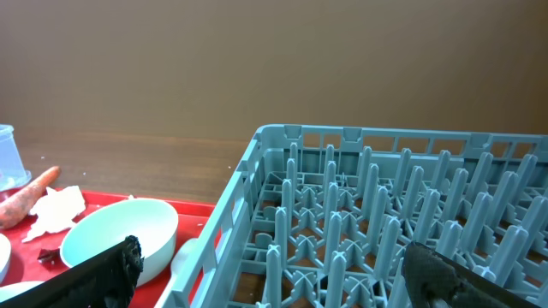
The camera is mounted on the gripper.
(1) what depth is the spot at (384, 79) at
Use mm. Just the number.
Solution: 551
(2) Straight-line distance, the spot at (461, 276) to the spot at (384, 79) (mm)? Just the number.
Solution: 544
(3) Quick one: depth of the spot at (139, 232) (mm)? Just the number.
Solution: 360
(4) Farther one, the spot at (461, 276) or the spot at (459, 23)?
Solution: spot at (459, 23)
